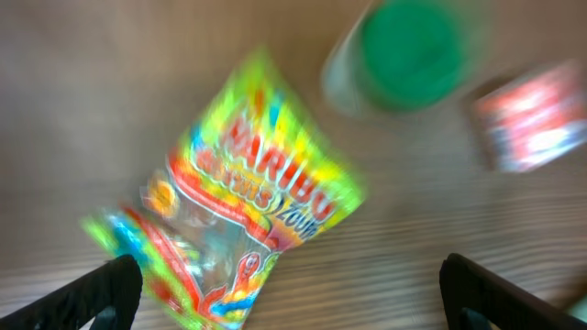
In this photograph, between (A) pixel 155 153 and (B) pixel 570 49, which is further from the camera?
(B) pixel 570 49

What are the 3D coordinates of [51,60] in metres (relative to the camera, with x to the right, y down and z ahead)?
(-0.175, -0.076, 0.213)

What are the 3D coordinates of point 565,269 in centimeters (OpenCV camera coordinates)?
(28.4, 10.9, 30.9)

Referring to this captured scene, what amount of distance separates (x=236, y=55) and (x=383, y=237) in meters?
0.201

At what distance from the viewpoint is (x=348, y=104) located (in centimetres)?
25.1

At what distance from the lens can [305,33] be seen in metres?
0.242

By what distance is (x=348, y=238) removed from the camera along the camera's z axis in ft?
0.864

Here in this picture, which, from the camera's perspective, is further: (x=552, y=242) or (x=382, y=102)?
(x=552, y=242)

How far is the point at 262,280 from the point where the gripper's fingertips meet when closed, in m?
0.162

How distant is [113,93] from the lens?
0.221 meters

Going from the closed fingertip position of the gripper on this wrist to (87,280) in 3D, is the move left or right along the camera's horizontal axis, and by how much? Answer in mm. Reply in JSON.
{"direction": "left", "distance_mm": 51}

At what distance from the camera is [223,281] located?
0.765 ft

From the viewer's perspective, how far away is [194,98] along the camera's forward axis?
0.232 meters

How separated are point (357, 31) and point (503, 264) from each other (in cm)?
27.7

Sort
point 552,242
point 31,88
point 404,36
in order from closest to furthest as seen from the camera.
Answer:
point 404,36, point 31,88, point 552,242

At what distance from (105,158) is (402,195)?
247 mm

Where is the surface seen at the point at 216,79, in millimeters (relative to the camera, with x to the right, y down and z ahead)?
(-61, -68, 233)

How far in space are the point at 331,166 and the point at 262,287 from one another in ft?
0.391

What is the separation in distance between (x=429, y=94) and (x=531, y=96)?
5.53 inches

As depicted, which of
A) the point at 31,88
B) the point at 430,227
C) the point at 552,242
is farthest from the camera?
the point at 552,242

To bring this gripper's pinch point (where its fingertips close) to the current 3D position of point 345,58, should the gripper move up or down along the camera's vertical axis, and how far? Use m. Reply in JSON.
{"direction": "up", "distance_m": 0.103}

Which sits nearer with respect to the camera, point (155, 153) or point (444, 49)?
point (444, 49)

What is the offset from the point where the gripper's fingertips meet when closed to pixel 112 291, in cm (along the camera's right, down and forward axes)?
(-4.9, 0.1, -1.5)

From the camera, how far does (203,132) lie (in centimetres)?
22.8

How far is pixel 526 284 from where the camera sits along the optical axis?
0.302 metres

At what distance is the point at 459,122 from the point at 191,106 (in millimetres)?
235

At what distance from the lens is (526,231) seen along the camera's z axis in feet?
0.970
